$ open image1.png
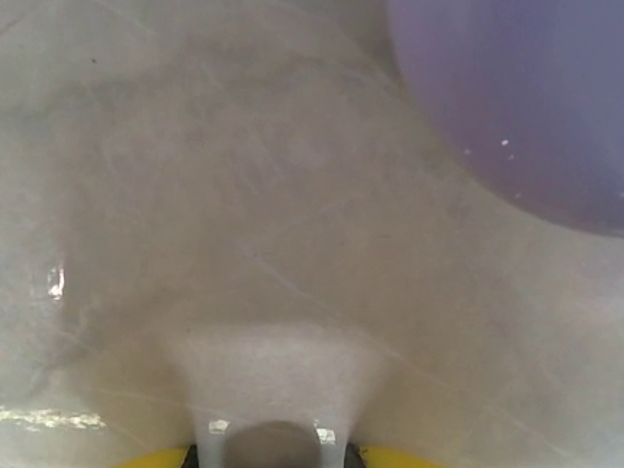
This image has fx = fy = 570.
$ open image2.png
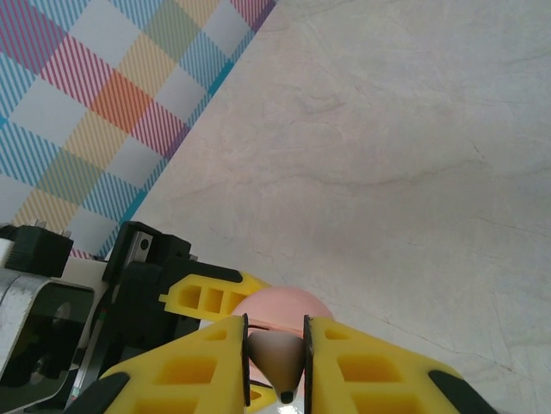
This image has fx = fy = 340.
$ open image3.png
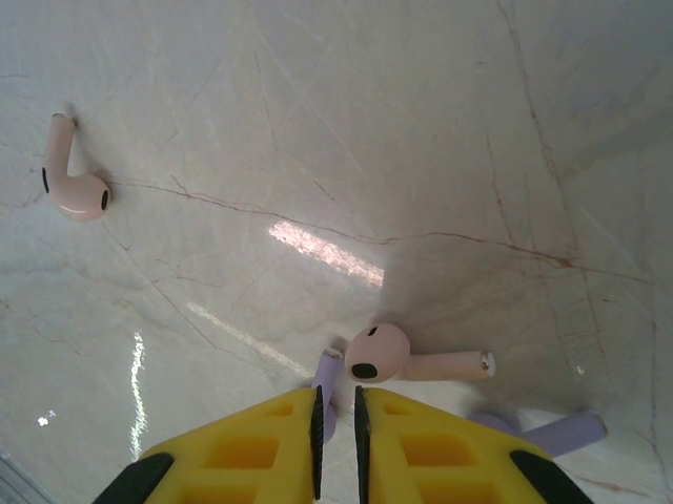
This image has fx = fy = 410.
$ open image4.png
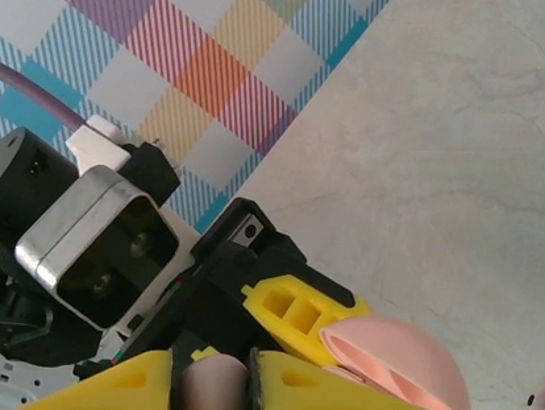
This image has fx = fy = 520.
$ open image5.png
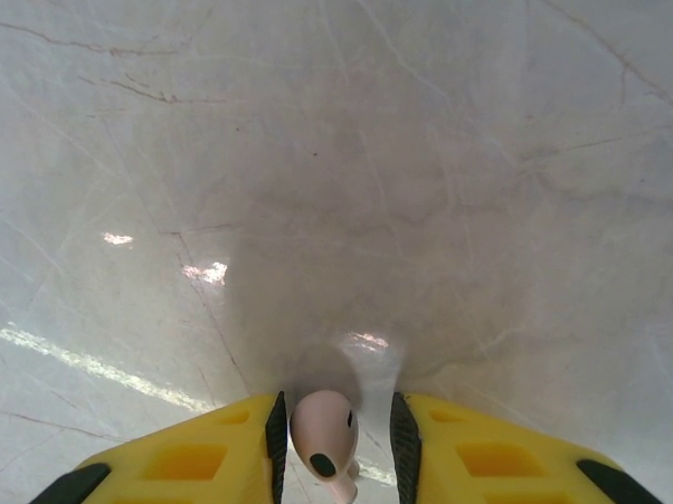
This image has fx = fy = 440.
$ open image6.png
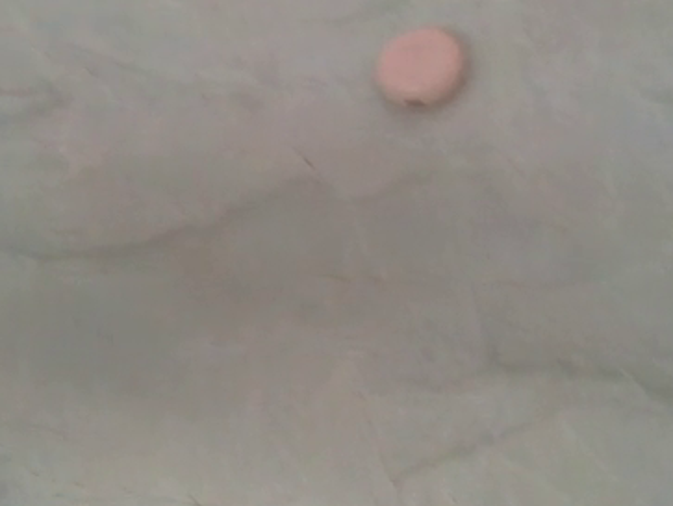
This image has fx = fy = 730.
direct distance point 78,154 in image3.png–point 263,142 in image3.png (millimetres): 75
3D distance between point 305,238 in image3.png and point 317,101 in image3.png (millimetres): 33
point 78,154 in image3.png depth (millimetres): 134
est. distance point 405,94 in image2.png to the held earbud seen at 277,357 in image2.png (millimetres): 409
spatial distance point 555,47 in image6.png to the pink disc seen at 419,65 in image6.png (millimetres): 76
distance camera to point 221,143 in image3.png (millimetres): 106
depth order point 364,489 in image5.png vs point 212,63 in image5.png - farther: point 364,489 in image5.png
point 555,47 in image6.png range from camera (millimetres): 413
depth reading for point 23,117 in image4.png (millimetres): 657
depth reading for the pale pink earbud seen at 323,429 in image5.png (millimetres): 86
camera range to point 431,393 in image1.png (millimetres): 84
